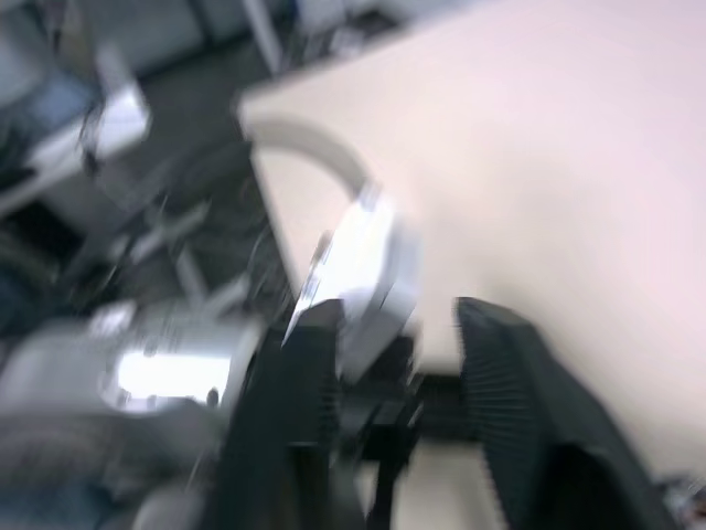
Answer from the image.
Prompt: From where this photo was taken, how far away is the point at [93, 399]?
A: 0.10 metres B: 0.06 metres C: 0.17 metres
Response: C

Prompt: the camera and the point at [31, 395] more than 0.095 metres apart?
A: Yes B: No
Response: A

Prompt: Measure the point at [25, 361] to the point at [166, 456], straight line.
A: 0.11 metres B: 0.07 metres
Response: B

Prompt: Find the distance between the point at [25, 361] and the camera.
A: 0.10 metres B: 0.18 metres
Response: B

Prompt: Please tell me the depth of the point at [161, 343] as seen from the camera.
A: 0.28 metres B: 0.67 metres C: 0.18 metres D: 0.43 metres
Response: C

Prompt: Give the depth of the point at [42, 351] relative to the camera.
A: 0.19 metres B: 0.33 metres C: 0.58 metres D: 0.10 metres
Response: A

